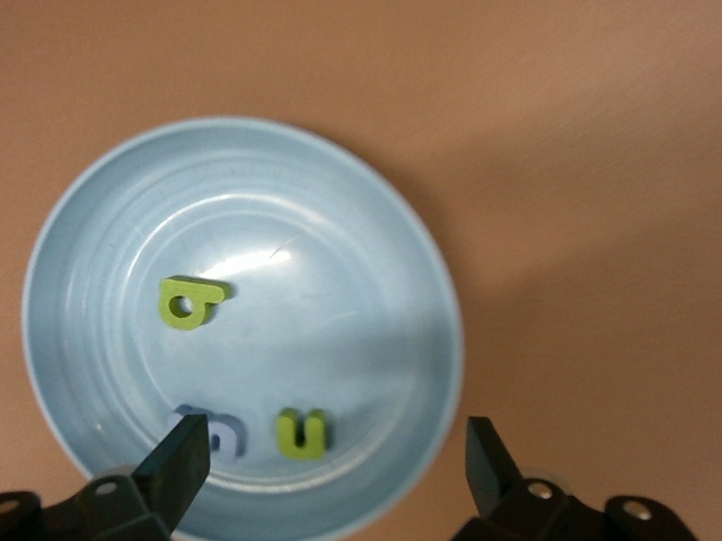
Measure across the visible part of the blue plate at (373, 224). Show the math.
True size ≈ 19.6 cm
Edges: (23, 329), (460, 329)
Apparent size = 460 − 23 = 437 px
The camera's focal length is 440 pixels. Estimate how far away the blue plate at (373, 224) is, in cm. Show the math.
Depth = focal length × true size / apparent size = 440 × 19.6 / 437 = 19.7 cm
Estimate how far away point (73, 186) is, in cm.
18.5
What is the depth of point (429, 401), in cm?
19.3
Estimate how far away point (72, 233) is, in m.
0.20
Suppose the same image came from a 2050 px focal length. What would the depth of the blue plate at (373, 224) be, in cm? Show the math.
Depth = focal length × true size / apparent size = 2050 × 19.6 / 437 = 91.9 cm
